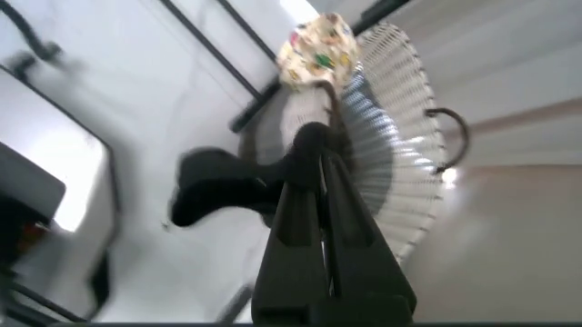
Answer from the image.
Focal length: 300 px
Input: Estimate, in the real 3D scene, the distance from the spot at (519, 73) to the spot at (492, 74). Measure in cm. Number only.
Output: 6.2
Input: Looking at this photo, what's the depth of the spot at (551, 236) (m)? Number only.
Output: 0.966
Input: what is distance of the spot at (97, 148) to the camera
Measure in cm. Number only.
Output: 51.7
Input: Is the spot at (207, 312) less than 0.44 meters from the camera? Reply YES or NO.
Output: NO
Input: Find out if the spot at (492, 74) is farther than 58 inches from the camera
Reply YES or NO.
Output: NO
